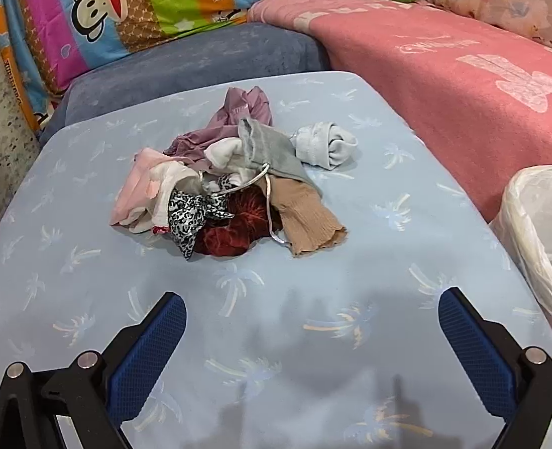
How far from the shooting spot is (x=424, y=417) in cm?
16.4

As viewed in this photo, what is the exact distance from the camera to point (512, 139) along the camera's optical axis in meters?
0.358

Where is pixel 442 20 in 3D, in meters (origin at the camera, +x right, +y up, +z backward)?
(0.477, 0.601, -0.667)

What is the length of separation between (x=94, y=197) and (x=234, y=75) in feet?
1.557

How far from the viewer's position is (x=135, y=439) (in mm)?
171

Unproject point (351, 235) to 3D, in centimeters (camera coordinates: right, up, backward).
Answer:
(6.8, -1.0, -27.4)

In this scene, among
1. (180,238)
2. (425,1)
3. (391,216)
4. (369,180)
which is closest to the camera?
(180,238)

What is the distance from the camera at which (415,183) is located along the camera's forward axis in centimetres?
30.9

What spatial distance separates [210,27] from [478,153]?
0.936 meters

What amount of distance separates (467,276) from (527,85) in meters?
0.450

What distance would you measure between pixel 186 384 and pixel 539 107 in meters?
0.585

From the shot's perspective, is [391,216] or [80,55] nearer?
[391,216]

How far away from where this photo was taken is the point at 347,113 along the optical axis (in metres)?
0.416

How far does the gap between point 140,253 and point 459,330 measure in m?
0.280

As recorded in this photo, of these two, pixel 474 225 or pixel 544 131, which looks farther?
pixel 544 131

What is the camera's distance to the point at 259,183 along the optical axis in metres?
0.272

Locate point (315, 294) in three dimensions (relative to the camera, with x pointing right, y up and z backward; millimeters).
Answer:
(31, -56, -240)

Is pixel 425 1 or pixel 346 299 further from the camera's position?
pixel 425 1

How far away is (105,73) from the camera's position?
71.9cm

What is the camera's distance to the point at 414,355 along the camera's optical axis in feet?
0.640

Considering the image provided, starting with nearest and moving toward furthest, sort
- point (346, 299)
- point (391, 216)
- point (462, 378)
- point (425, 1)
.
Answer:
1. point (462, 378)
2. point (346, 299)
3. point (391, 216)
4. point (425, 1)

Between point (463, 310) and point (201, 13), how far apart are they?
1093 millimetres

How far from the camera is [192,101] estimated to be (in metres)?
0.492
